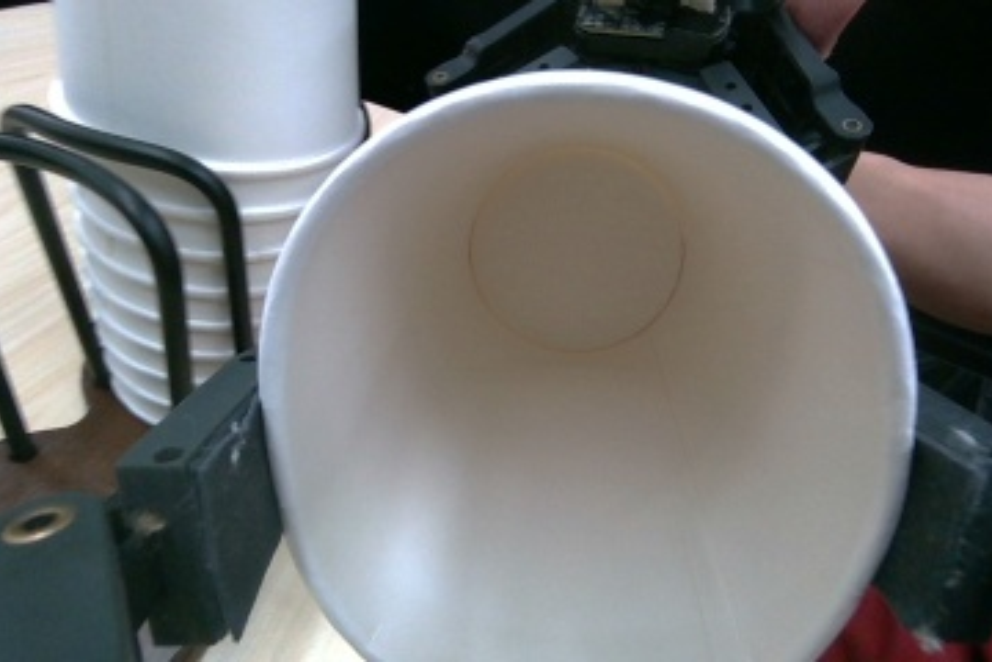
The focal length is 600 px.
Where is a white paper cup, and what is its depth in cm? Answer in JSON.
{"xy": [580, 415], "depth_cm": 14.9}
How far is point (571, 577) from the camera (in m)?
0.10
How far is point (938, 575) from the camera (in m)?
0.07
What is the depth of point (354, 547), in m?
0.09
